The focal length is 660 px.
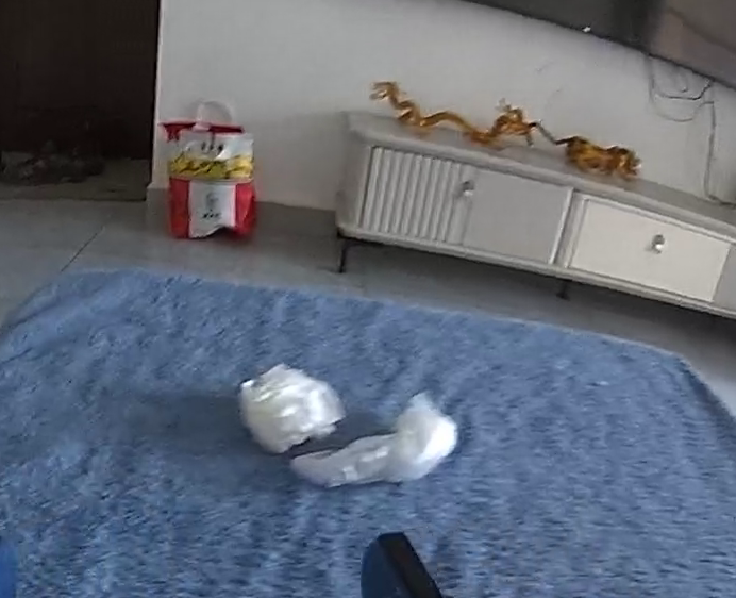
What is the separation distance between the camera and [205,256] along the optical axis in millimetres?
1778

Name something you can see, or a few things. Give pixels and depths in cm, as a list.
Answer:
- low white cabinet (583, 218): 182.5 cm

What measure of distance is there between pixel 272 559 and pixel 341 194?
1629 millimetres

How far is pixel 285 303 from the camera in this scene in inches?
20.43

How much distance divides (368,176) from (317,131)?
0.309 m

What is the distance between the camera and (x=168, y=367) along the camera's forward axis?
1.349ft

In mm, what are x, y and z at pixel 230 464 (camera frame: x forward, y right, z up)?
(341, -73, -90)

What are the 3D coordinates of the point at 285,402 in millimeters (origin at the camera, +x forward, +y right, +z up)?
(354, -45, -57)

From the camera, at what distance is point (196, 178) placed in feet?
5.883

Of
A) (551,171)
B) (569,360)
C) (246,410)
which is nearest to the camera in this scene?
(246,410)

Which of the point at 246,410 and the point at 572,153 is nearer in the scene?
the point at 246,410

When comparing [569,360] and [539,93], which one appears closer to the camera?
[569,360]

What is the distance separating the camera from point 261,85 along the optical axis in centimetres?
188.7

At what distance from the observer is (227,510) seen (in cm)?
30.9

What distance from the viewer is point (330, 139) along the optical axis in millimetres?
1956

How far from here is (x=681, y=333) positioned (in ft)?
6.649

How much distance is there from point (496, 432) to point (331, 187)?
5.440 ft

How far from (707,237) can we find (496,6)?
3.043 feet
